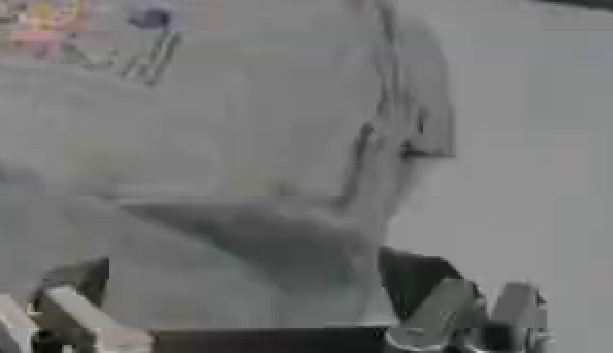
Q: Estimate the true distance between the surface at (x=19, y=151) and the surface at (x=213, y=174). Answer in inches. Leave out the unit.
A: 4
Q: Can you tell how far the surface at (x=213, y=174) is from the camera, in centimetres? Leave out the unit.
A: 33
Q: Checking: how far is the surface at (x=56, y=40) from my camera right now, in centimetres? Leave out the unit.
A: 45
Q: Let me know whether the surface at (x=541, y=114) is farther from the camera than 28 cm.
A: Yep.
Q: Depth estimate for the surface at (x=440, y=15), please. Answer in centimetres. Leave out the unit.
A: 62
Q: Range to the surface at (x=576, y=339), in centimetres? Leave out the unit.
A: 28
